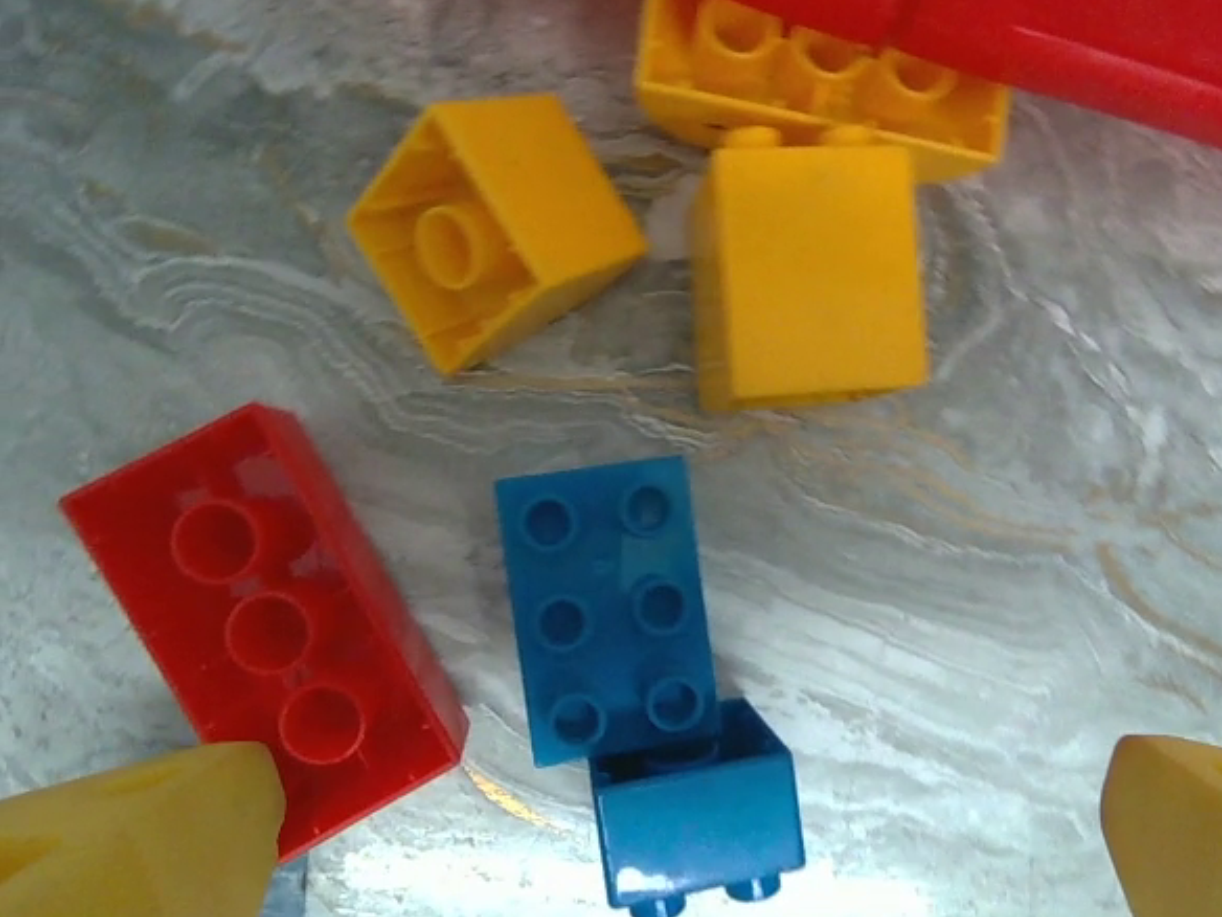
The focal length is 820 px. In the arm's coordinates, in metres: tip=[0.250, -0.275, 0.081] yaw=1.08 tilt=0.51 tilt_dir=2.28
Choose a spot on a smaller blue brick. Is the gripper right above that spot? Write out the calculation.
Smaller blue brick: pixel (697, 815)
Going straight down, the gripper lands at: (636, 700)
Offset right in the picture ≈ 0.008 m
Offset up in the picture ≈ -0.016 m
Picture right, in the arm's axes = (cos(yaw), sin(yaw)) = (cos(1.08), sin(1.08)) = (0.471, 0.882)
Picture up, in the arm's axes = (-sin(yaw), cos(yaw)) = (-0.882, 0.471)
Move = offset right × picture right + offset up × picture up = 0.008 × (0.471, 0.882) + (-0.016) × (-0.882, 0.471) = (0.018, 0.000) m
Target = tip + move = (0.250, -0.275) + (0.018, 0.000) = (0.268, -0.275) m
Distance to move = √(0.018² + 0.000²) = 0.018 m
Lined up (within 0.02 m)? 0.018 < 0.02, so yes
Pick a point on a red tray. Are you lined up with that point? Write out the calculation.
Red tray: pixel (1084, 61)
Going straight down, the gripper lands at: (636, 700)
Offset right in the picture ≈ 0.070 m
Offset up in the picture ≈ 0.103 m
Picture right, in the arm's axes = (cos(yaw), sin(yaw)) = (cos(1.08), sin(1.08)) = (0.471, 0.882)
Picture up, in the arm's axes = (-sin(yaw), cos(yaw)) = (-0.882, 0.471)
Move = offset right × picture right + offset up × picture up = 0.070 × (0.471, 0.882) + 0.103 × (-0.882, 0.471) = (-0.058, 0.110) m
Target = tip + move = (0.250, -0.275) + (-0.058, 0.110) = (0.192, -0.165) m
Distance to move = √((-0.058)² + 0.110²) = 0.124 m
Lined up (within 0.02 m)? 0.124 ≥ 0.02, so no
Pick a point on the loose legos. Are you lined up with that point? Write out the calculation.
Loose legos: pixel (494, 227)
Going straight down, the gripper lands at: (636, 700)
Offset right in the picture ≈ -0.022 m
Offset up in the picture ≈ 0.075 m
Picture right, in the arm's axes = (cos(yaw), sin(yaw)) = (cos(1.08), sin(1.08)) = (0.471, 0.882)
Picture up, in the arm's axes = (-sin(yaw), cos(yaw)) = (-0.882, 0.471)
Move = offset right × picture right + offset up × picture up = -0.022 × (0.471, 0.882) + 0.075 × (-0.882, 0.471) = (-0.077, 0.016) m
Target = tip + move = (0.250, -0.275) + (-0.077, 0.016) = (0.173, -0.259) m
Distance to move = √((-0.077)² + 0.016²) = 0.079 m
Lined up (within 0.02 m)? 0.079 ≥ 0.02, so no
